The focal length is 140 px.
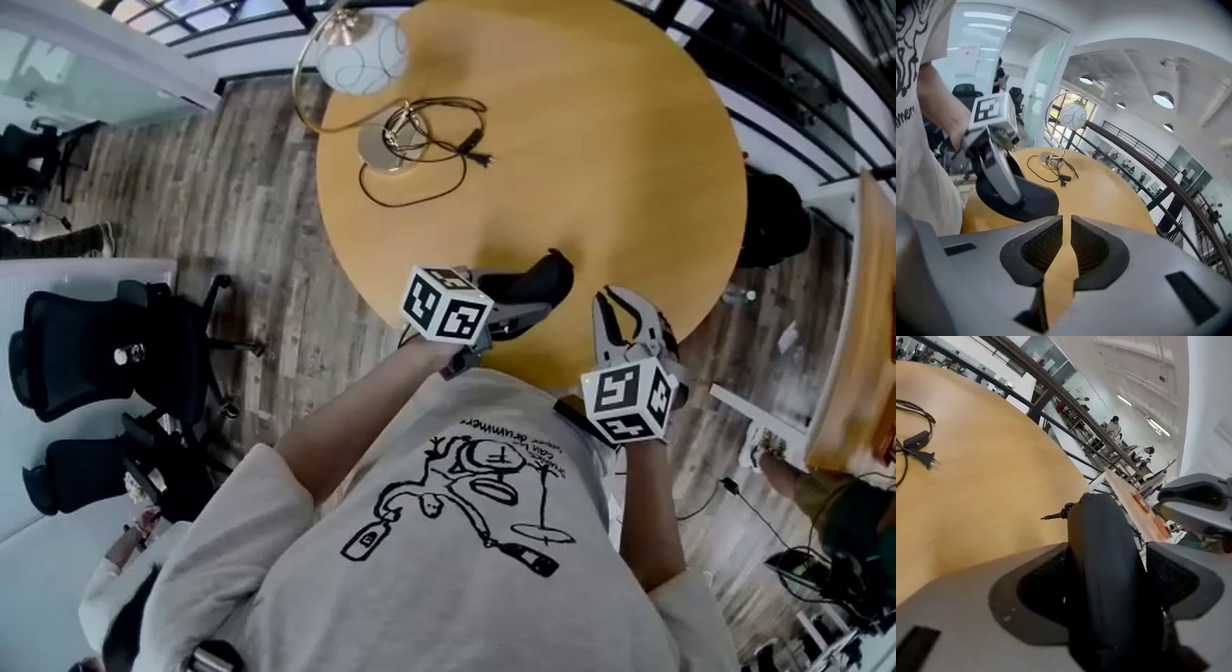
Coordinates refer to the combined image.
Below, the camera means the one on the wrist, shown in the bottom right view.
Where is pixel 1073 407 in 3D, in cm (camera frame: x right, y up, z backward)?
(3.2, 73.1, -89.3)

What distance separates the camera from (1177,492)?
0.422 feet

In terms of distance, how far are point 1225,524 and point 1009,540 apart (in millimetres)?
330

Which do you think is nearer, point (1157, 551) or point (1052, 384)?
point (1157, 551)

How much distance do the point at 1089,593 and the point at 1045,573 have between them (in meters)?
0.026

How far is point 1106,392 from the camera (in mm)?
4602

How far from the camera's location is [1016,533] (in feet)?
0.935

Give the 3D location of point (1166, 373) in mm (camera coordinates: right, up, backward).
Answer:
(2328, 3223, -1742)

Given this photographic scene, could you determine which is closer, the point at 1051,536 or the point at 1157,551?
the point at 1157,551

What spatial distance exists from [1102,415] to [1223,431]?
4.695m

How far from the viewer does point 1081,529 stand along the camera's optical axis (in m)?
0.097

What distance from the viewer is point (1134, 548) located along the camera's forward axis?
82mm

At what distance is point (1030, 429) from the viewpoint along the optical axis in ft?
2.007

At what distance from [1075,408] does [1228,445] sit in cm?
409.1

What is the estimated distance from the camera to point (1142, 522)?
103.0 centimetres

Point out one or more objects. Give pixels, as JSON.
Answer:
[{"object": "glasses case", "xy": [1100, 572]}]

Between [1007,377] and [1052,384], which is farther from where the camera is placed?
[1007,377]

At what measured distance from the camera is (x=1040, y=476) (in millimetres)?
457
